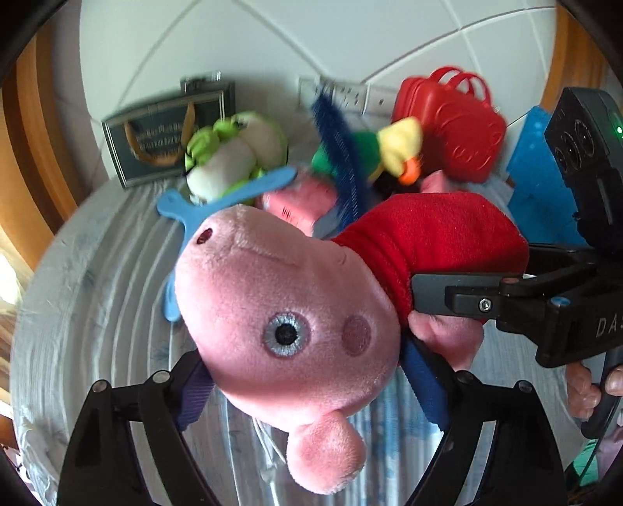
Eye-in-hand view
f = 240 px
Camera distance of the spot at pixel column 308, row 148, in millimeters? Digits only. 535
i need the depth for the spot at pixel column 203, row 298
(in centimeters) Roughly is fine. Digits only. 7
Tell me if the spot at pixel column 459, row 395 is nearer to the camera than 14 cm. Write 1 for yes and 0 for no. 1
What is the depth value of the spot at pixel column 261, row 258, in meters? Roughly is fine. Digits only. 0.08
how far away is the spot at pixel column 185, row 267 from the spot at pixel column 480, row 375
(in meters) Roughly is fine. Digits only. 0.33
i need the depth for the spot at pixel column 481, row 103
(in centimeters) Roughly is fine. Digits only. 37
